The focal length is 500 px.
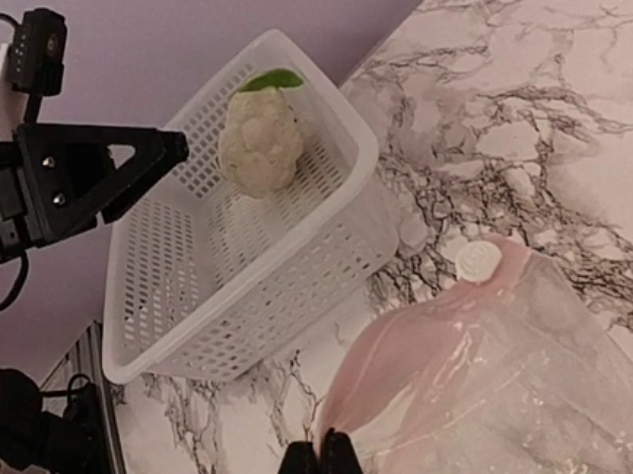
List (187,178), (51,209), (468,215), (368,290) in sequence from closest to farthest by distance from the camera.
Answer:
(51,209) < (468,215) < (368,290) < (187,178)

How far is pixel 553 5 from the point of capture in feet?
1.362

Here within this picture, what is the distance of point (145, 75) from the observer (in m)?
0.557

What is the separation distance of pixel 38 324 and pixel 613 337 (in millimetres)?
678

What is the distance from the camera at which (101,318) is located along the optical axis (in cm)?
66.7

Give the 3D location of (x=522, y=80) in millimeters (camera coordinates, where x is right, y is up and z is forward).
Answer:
(177, 131, 391)

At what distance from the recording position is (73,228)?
253 millimetres

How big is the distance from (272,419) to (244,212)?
25.3 cm

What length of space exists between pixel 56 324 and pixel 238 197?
1.092 ft

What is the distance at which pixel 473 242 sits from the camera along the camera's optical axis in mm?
337

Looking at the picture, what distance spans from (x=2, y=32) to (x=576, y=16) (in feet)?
1.955

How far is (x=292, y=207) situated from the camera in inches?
19.50

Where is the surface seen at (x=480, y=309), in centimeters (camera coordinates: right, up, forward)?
(10.3, -4.6, 30.4)

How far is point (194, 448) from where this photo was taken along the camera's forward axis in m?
0.400

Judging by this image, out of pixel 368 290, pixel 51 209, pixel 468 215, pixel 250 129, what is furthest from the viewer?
pixel 250 129

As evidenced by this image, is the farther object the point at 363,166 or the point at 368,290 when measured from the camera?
the point at 368,290

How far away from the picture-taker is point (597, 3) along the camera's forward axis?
0.376m

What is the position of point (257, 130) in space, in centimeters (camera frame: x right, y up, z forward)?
(-5.3, 9.6, 44.5)

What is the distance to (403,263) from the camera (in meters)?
0.374

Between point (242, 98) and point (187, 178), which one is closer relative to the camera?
point (242, 98)

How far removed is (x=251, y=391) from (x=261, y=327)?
2.86 inches

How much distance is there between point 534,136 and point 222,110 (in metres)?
0.361

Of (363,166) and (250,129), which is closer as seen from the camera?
(363,166)
